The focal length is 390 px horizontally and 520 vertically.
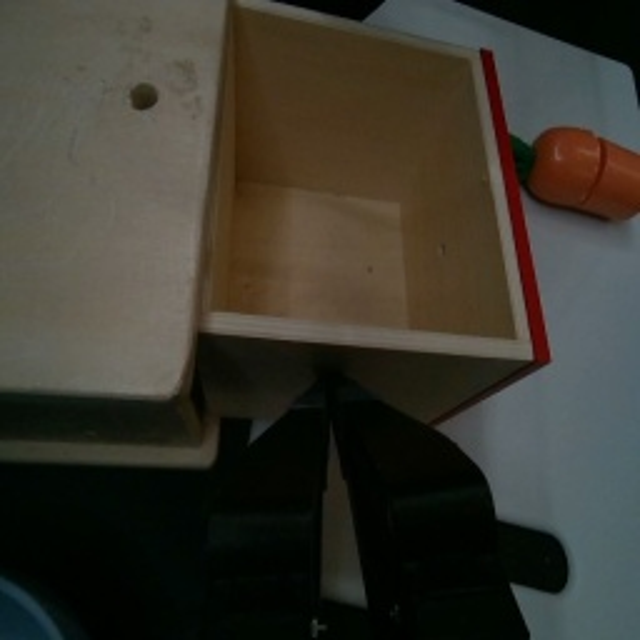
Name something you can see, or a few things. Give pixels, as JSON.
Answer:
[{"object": "drawer", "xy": [351, 213]}]

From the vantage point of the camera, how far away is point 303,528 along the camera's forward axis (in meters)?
0.070

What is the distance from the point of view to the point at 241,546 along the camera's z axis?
0.069 metres
